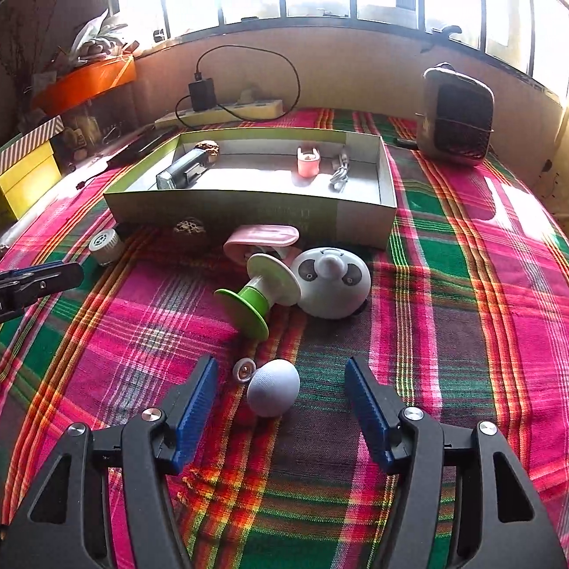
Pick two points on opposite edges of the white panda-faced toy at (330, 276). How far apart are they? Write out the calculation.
Physical span ≈ 4.0 cm
Edges: (325, 247), (339, 318)
Span in the image = √((339 − 325)² + (318 − 247)²) = 72 px
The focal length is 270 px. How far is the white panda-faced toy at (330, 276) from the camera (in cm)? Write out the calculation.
Depth = focal length × physical span / span in the image = 270 × 4.0 / 72 = 15.0 cm
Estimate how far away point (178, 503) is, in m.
0.086
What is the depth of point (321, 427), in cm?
10.9
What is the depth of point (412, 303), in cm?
14.7
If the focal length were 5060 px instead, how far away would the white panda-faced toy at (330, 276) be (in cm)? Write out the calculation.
Depth = focal length × physical span / span in the image = 5060 × 4.0 / 72 = 281.1 cm
